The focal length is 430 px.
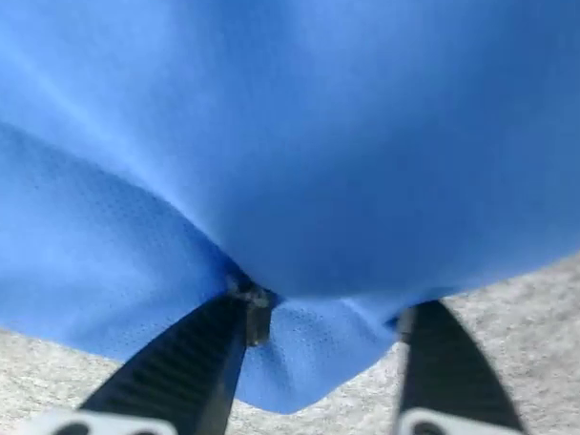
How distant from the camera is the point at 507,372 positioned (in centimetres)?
15.5

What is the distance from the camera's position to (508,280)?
117mm

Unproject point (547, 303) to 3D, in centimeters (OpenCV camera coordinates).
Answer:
(7.3, 2.5, 12.2)

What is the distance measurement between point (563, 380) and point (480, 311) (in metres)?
0.064

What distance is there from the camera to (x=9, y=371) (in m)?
0.169

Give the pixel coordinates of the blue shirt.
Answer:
[295, 131]

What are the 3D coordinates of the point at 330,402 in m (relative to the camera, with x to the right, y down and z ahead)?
(0.017, 0.077, 0.180)

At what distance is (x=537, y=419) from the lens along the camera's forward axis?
18.7 centimetres

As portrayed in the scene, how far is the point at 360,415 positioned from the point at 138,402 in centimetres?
13.3

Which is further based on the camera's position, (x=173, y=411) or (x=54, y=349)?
(x=54, y=349)

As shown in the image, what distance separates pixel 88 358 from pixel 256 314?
77 mm

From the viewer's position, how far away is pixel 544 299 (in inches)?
4.75

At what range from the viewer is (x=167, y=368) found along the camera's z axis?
0.091 meters

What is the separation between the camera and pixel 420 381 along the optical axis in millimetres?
87

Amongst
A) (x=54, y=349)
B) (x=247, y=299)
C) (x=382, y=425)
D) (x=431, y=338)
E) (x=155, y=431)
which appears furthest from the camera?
(x=382, y=425)

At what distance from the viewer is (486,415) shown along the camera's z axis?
3.09 inches

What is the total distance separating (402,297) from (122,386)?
79mm

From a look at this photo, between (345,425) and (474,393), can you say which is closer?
(474,393)
